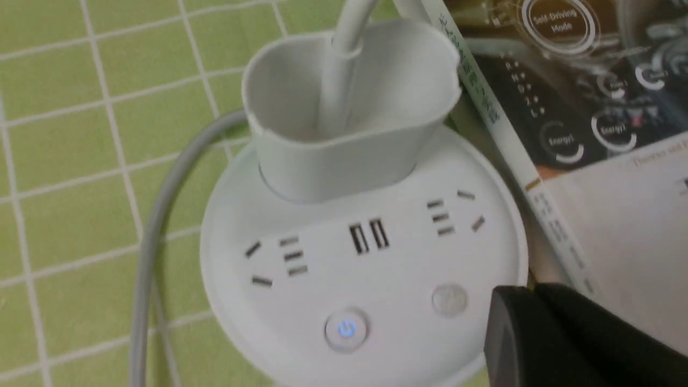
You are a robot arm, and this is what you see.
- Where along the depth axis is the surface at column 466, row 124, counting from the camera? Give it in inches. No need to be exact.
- ~9 in.
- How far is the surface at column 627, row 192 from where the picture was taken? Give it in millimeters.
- ~207 mm.
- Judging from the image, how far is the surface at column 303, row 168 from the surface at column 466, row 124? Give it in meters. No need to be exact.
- ~0.11 m.
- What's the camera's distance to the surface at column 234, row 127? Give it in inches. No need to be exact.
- ~9 in.
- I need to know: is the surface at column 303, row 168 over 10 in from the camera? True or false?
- False.
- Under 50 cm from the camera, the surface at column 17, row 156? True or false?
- True.
